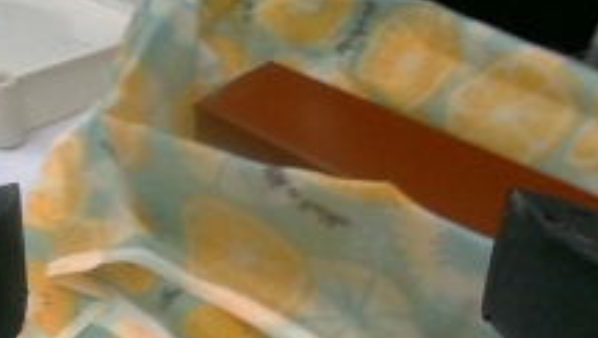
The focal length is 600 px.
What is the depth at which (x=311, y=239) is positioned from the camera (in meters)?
0.17

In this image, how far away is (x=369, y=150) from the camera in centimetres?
22.5

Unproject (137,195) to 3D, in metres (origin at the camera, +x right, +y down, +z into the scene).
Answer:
(-0.055, 0.009, 0.199)

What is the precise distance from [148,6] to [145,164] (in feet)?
0.28

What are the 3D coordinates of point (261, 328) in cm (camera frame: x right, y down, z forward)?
(-1.2, 4.9, 18.4)

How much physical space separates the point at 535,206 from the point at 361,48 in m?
0.23

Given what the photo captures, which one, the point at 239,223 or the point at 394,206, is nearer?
the point at 394,206

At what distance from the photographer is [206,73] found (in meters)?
0.26

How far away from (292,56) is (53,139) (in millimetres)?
132

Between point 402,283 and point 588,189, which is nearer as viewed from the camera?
point 402,283

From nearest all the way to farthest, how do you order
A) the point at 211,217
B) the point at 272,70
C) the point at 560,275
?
the point at 560,275 → the point at 211,217 → the point at 272,70

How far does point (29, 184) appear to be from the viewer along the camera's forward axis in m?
0.27

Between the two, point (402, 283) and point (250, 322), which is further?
point (250, 322)

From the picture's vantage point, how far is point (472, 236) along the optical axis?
0.452 feet

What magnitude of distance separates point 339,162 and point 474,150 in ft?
0.16

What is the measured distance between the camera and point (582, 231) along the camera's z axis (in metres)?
0.09

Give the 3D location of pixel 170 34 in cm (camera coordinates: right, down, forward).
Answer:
(-5.0, -5.2, 22.9)

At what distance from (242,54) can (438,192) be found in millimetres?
147

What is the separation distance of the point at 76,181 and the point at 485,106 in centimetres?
17.0

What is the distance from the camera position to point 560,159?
0.24 meters

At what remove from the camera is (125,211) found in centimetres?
21.0

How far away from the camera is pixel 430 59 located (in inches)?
11.28

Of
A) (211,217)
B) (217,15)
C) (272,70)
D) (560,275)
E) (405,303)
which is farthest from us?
(217,15)
